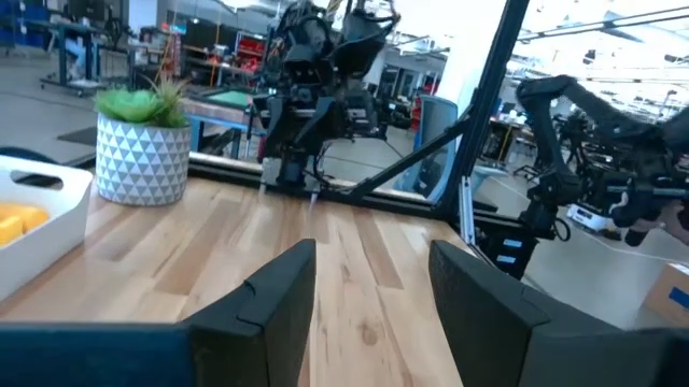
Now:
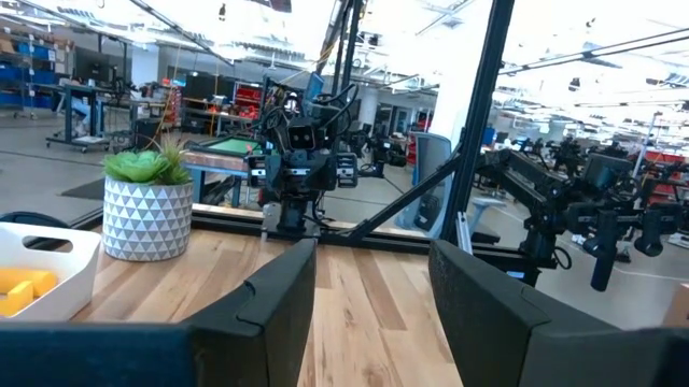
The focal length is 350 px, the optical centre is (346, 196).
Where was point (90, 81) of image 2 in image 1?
[85, 20]
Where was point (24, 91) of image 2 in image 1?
[15, 28]
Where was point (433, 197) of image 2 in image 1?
[434, 163]
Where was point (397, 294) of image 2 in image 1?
[395, 253]
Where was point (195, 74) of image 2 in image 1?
[196, 21]
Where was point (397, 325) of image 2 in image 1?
[394, 283]
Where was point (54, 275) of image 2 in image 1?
[43, 212]
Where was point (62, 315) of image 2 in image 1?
[54, 252]
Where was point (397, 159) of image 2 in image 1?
[402, 121]
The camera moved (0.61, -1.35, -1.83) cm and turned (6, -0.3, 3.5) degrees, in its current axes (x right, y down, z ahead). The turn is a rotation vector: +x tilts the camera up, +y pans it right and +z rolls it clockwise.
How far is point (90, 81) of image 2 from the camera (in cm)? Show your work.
Same point in image 1: (85, 20)
Lens distortion: small
With the camera's turn undone = (85, 20) rotated by (-6, 0.3, -3.5) degrees = (90, 79)
Disparity in y = 79 − 81 = -2 px, too small to triangulate
Estimated depth ≈ 476.5 cm
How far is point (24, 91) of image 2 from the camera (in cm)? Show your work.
Same point in image 1: (15, 28)
Lens distortion: small
With the camera's turn undone = (15, 28) rotated by (-6, 0.3, -3.5) degrees = (23, 91)
Disparity in x = 23 − 24 = -1 px, too small to triangulate
Estimated depth ≈ 475.6 cm
